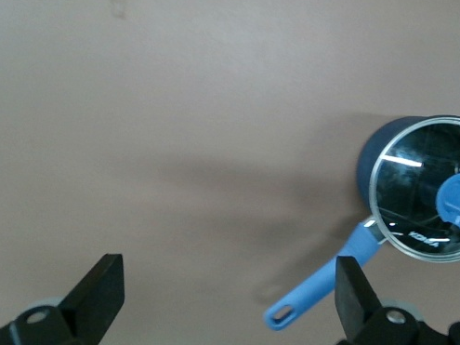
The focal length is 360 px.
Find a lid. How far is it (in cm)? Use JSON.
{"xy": [443, 186], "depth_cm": 36.2}
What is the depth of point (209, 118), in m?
0.490
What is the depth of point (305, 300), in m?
0.416
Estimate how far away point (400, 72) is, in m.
0.483
